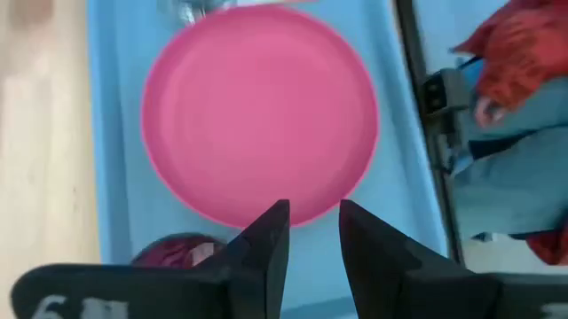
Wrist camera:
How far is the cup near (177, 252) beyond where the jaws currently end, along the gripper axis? 9.1 cm
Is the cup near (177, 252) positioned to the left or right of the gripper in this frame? Left
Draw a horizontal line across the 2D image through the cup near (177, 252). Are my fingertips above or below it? Above
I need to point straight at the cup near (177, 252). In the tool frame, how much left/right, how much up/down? 9.6 cm to the left; 8.9 cm down
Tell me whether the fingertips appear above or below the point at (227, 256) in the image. Above
